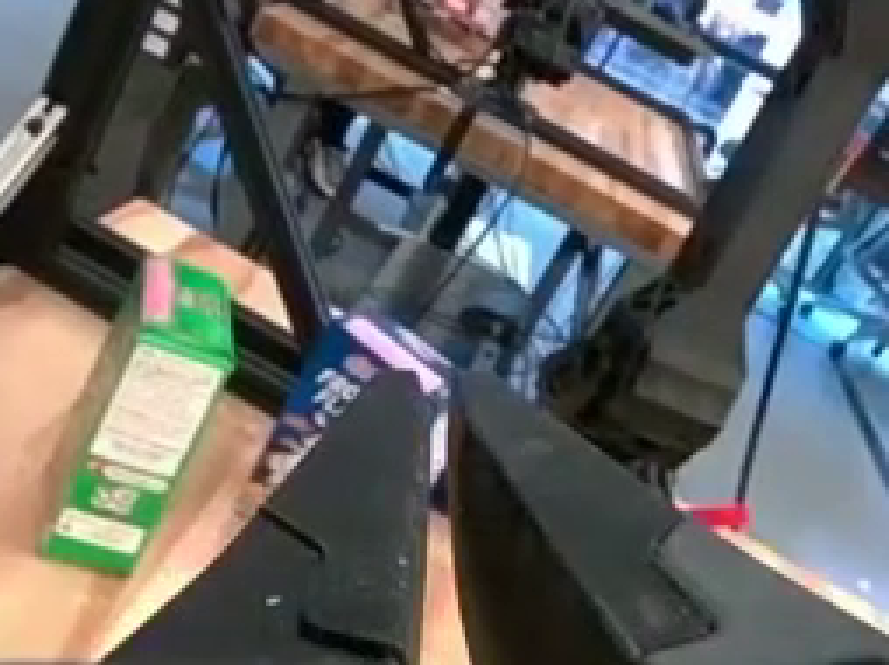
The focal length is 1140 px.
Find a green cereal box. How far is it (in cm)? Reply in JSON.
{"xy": [166, 355], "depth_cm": 46.0}
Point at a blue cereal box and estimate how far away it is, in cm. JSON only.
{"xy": [337, 362], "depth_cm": 54.9}
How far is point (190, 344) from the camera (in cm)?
46.2
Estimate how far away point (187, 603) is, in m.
0.064
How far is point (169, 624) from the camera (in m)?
0.062
